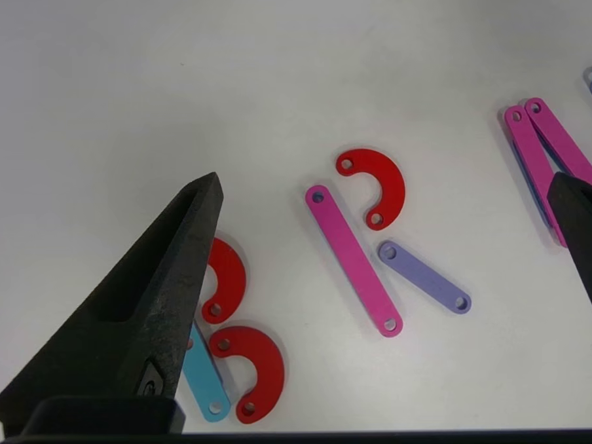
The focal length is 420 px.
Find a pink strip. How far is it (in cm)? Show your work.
Location: (369, 289)
Edge pixels: (311, 187), (395, 335)
Span in pixels = √((395 - 311)² + (335 - 187)²) = 170 px
Real span ≈ 13.2 cm
Depth = focal length × real span / span in pixels = 420 × 13.2 / 170 = 32.6 cm
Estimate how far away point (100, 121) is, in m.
0.330
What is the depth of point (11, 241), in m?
0.312
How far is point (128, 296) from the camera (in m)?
0.081
